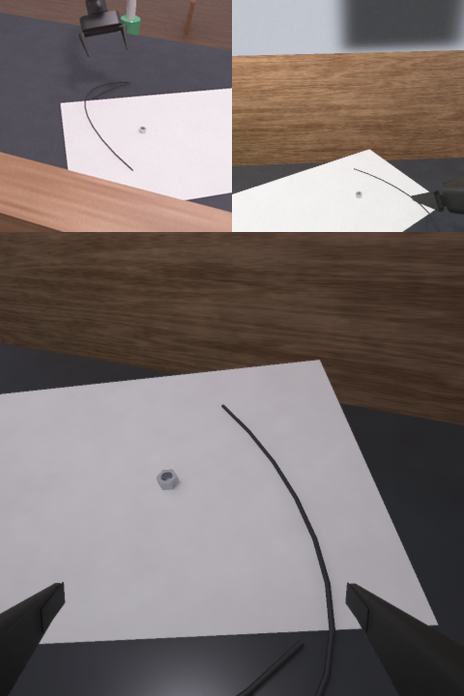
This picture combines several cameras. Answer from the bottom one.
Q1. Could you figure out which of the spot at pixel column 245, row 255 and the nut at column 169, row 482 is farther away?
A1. The spot at pixel column 245, row 255, I'd say.

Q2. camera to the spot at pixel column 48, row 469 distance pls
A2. Approximately 0.392 m.

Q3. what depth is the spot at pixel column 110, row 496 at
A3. Around 0.354 m.

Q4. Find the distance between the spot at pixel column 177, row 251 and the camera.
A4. 0.725 m or so.

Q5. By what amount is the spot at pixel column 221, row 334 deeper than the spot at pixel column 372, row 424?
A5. It's 0.413 m deeper.

